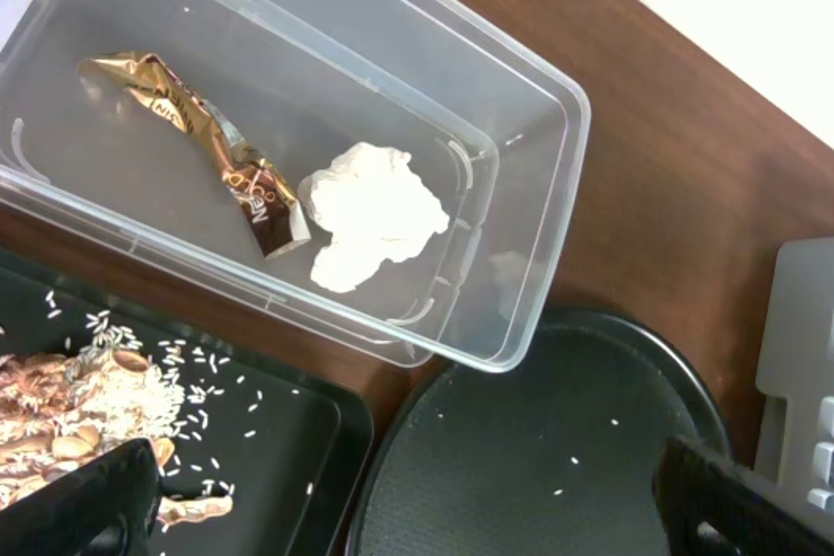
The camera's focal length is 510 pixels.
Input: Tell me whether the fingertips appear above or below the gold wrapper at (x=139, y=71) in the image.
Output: Below.
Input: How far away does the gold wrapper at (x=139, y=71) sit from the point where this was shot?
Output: 27.9 centimetres.
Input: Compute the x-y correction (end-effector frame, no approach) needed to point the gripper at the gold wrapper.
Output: Left: 15.0 centimetres / up: 5.5 centimetres.
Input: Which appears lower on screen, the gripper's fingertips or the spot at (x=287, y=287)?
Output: The gripper's fingertips.
